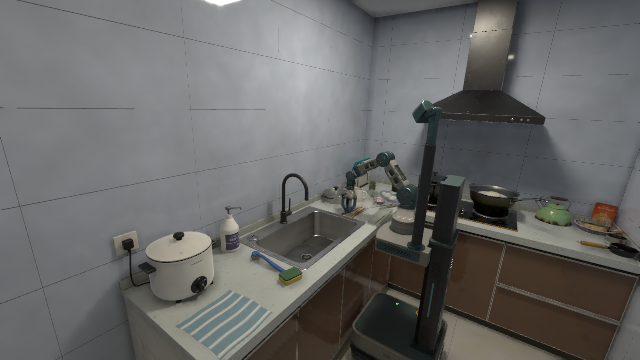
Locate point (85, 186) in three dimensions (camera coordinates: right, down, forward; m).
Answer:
(-0.851, 0.024, 0.981)

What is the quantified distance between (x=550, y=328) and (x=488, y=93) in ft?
5.422

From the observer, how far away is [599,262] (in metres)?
1.556

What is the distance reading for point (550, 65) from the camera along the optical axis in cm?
196.5

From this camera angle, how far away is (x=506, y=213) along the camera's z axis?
2048 mm

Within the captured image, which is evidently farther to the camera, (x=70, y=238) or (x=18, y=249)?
(x=70, y=238)

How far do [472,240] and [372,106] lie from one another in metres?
1.555

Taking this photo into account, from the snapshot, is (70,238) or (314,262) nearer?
(70,238)

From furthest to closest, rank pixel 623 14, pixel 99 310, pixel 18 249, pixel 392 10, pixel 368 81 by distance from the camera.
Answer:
pixel 368 81
pixel 392 10
pixel 623 14
pixel 99 310
pixel 18 249

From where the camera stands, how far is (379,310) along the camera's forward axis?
72.19 inches

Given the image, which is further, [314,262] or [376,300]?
[376,300]

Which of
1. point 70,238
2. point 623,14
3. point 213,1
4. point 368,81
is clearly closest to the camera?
point 70,238

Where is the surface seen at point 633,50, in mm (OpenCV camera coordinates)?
(2008, -829, 1732)

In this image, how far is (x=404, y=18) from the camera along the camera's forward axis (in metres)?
2.442

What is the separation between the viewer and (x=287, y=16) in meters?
1.653

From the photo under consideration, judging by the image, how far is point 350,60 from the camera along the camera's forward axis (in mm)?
2360

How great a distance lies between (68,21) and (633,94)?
118.07 inches

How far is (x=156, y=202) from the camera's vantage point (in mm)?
1200

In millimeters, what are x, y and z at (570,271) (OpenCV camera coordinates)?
(1543, 564, 1666)

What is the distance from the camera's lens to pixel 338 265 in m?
1.413

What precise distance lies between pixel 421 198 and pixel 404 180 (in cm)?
40.1

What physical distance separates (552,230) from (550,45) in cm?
131.8

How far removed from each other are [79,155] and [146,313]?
624mm
